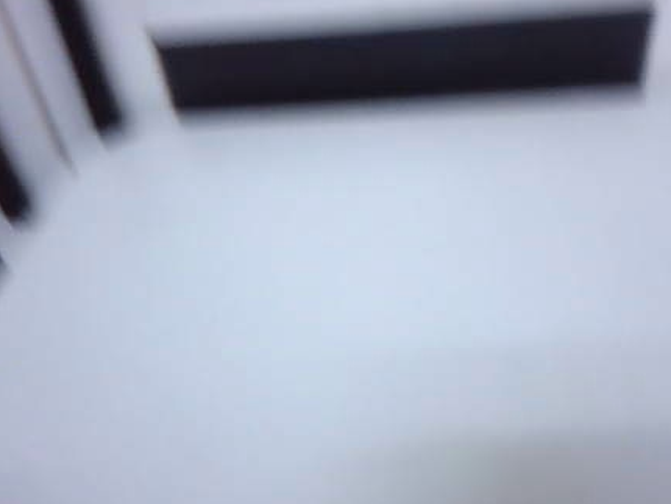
real distance the spot at (19, 200) to the spot at (197, 75): 14.2 centimetres
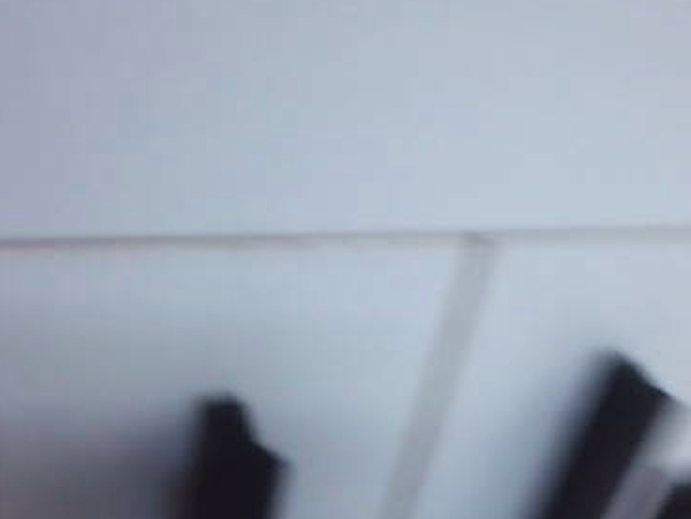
real distance the spot at (671, 332) to the spot at (508, 269): 4.7 centimetres
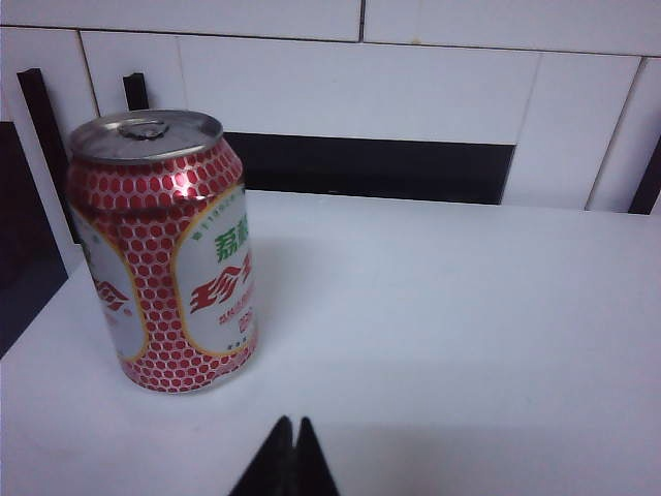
real distance the small red honeycomb-patterned drink can at (160, 253) to the spot at (10, 398): 11.1 centimetres
